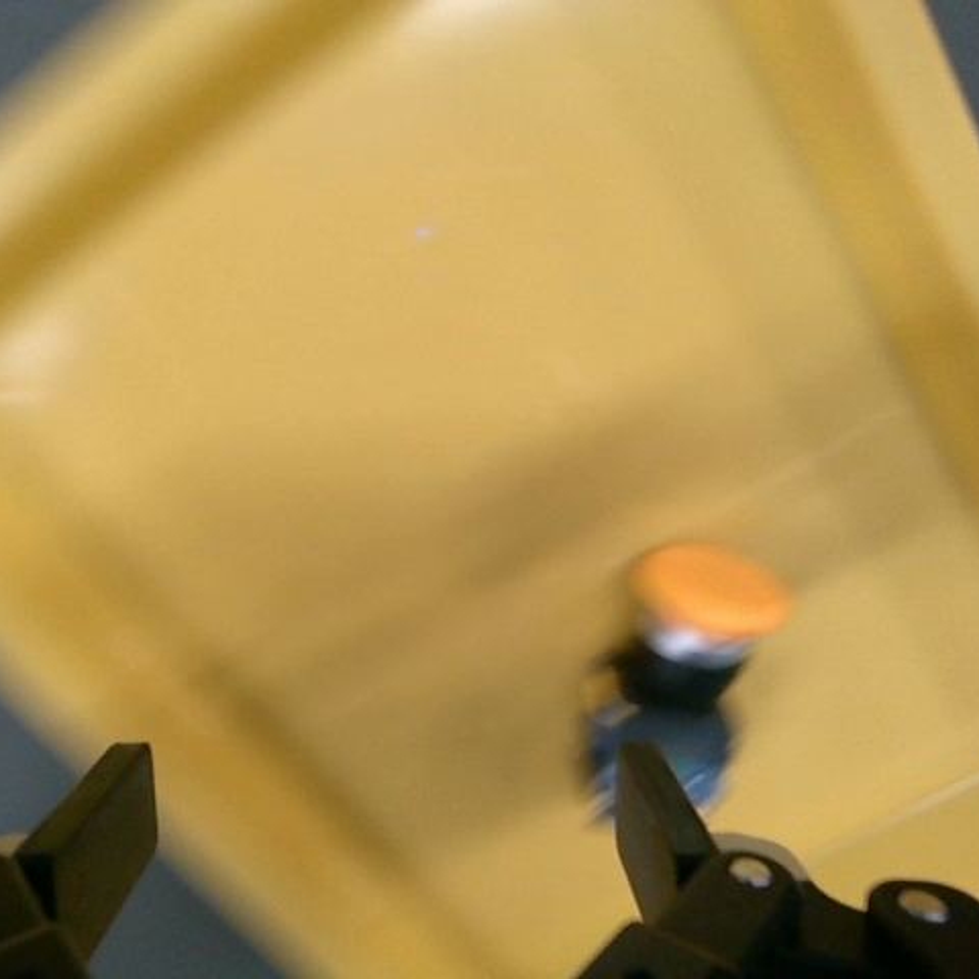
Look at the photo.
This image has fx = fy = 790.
In the real world, the longest dimension of the orange-yellow cap at column 704, row 586 is about 1.7 inches.
The range from the camera to the yellow tray at column 264, row 392 is 8.4 inches.
Taking depth into account, the orange-yellow cap at column 704, row 586 and the yellow tray at column 264, row 392 are 5.0 inches apart.
